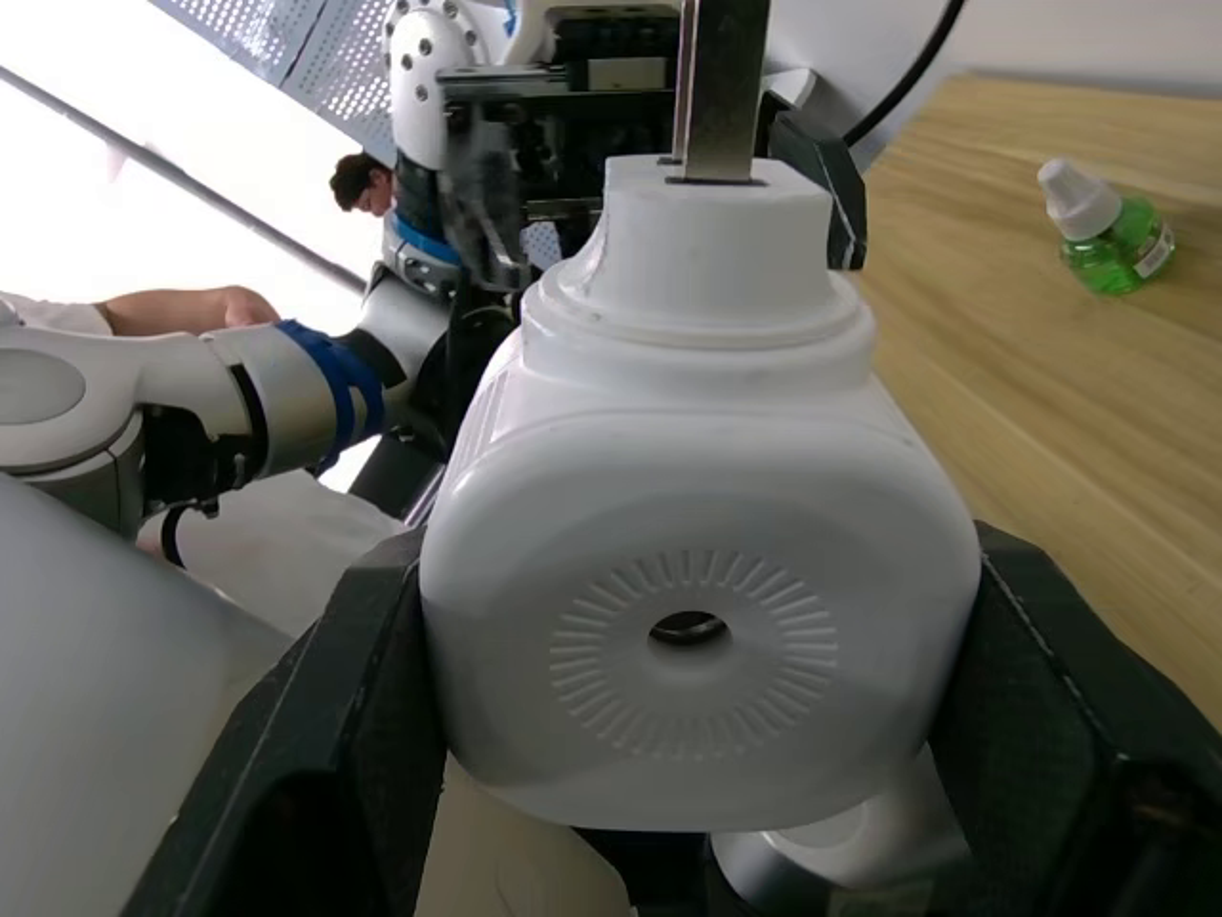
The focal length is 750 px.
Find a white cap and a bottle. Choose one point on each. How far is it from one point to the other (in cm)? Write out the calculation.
White cap: at (1083, 205), depth ~ 36.8 cm
Bottle: at (1117, 247), depth ~ 37.9 cm
Gap across the image ~ 3.1 cm
Depth gap = 37.9 - 36.8 = 1.1 cm
Distance = sqrt(gap across the image**2 + depth gap**2) = sqrt(3.1**2 + 1.1**2) = 3.3 cm
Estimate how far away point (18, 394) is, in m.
0.234
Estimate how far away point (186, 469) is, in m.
0.274
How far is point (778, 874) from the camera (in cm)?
36.7
